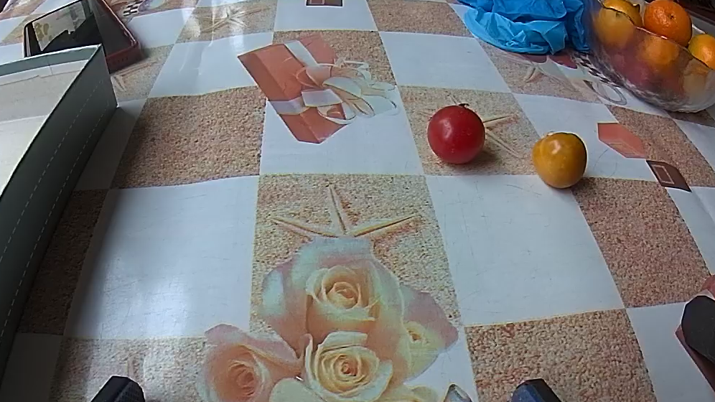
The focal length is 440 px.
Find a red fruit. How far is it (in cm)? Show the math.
Position in the image: (456, 135)
Endpoints: (432, 115), (478, 152)
Size in the image = √((478 − 432)² + (152 − 115)²) = 59 px
Actual size ≈ 2.2 cm
Distance from the camera = focal length × actual size / size in the image = 440 × 2.2 / 59 = 16.4 cm
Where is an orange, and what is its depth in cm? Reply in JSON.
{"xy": [560, 154], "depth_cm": 15.1}
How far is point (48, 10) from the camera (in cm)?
31.2
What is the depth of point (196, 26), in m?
0.26
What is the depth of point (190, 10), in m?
0.28
